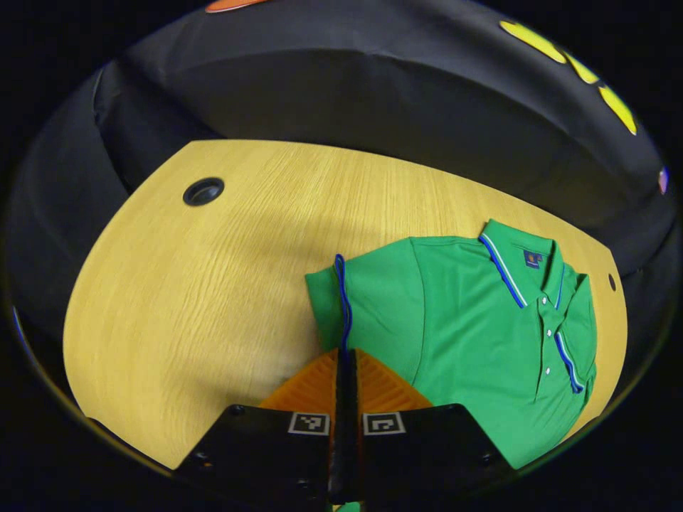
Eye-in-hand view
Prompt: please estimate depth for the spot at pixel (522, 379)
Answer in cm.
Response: 13.0 cm

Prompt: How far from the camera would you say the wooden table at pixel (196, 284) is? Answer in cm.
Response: 16.5 cm

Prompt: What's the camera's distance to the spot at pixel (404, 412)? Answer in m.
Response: 0.062 m

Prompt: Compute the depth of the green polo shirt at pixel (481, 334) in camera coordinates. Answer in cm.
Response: 15.7 cm

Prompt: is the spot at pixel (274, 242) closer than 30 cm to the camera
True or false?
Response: True

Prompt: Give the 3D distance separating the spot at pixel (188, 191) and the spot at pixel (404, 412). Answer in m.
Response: 0.313 m

